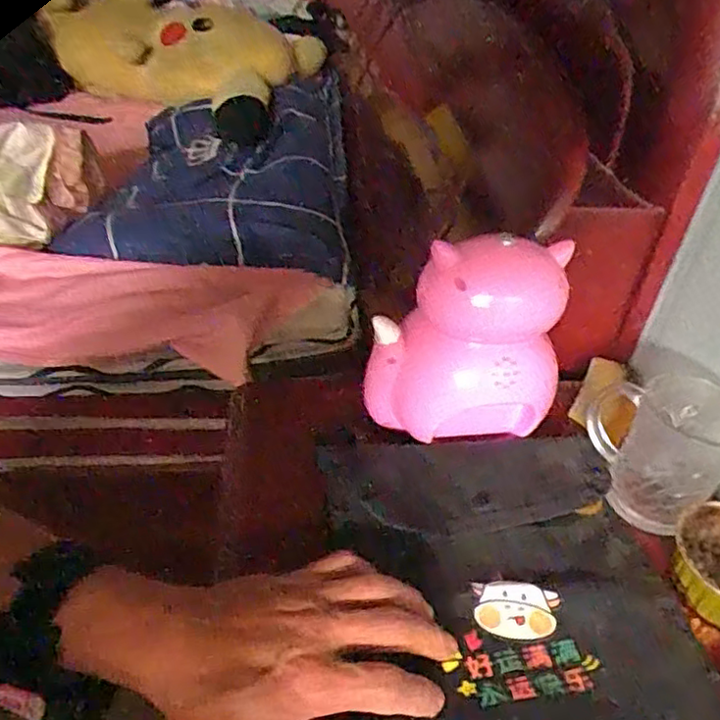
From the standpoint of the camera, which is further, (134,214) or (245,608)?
(134,214)

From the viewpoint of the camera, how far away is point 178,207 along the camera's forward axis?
815mm

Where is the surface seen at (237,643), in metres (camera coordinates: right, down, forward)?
(-0.060, 0.139, 0.312)

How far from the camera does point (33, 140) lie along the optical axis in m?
0.816

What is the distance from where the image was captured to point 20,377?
64.9 centimetres

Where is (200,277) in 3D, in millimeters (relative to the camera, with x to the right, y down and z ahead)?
(-182, -95, 726)

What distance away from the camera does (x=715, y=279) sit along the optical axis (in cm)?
48.1

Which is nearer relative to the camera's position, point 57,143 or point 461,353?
point 461,353

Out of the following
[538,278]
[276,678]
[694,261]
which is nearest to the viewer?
[276,678]

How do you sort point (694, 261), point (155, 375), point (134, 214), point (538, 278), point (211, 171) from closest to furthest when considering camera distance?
point (538, 278) < point (694, 261) < point (155, 375) < point (134, 214) < point (211, 171)

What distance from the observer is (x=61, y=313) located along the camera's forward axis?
26.95 inches

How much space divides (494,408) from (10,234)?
65.4 centimetres

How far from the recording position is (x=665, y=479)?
42.2cm

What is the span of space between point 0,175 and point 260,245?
1.080ft

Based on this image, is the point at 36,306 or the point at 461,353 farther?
the point at 36,306

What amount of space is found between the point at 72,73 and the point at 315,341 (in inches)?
33.92

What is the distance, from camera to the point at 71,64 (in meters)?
1.176

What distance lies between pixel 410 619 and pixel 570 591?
11.3cm

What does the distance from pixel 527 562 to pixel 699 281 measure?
264 mm

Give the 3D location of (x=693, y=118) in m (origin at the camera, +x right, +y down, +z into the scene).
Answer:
(0.240, -0.174, 0.457)

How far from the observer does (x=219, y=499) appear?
0.717 metres

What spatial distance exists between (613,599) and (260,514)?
43.1 centimetres

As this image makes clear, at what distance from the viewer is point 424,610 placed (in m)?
0.357
